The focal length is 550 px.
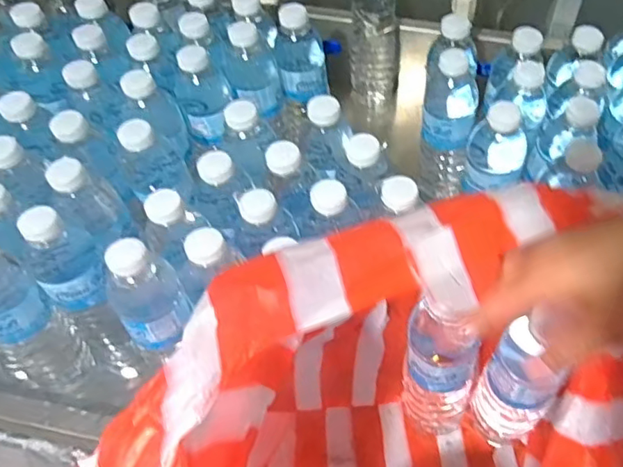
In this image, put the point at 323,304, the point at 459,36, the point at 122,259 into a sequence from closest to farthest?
1. the point at 323,304
2. the point at 122,259
3. the point at 459,36

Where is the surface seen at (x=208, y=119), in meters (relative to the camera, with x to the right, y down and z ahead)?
(-0.112, -0.127, 0.643)

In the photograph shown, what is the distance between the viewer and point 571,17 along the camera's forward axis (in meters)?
0.73

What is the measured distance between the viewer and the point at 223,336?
22.9cm

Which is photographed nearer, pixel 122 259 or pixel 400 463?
pixel 122 259

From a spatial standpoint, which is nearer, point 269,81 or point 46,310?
point 46,310

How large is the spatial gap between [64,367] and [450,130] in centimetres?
48.6

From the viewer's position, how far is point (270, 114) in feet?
2.19

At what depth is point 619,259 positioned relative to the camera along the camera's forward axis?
9.44 inches

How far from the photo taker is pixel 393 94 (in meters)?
0.84

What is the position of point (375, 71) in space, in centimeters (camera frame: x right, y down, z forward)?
(9.7, -23.5, 80.6)

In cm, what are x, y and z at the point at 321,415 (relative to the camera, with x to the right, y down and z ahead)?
(1.2, 18.3, 55.0)

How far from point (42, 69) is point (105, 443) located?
545 mm

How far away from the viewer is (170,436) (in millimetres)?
219

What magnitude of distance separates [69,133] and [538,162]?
46.8 centimetres

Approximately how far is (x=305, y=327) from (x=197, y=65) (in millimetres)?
441

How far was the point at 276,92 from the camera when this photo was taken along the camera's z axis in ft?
2.20

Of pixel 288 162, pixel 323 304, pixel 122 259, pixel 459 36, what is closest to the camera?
pixel 323 304

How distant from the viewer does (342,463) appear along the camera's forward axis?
0.53 meters

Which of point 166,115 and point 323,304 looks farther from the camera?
point 166,115

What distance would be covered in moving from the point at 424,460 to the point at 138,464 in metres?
0.37

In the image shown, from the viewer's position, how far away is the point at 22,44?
0.63 metres

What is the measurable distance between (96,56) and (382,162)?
355mm
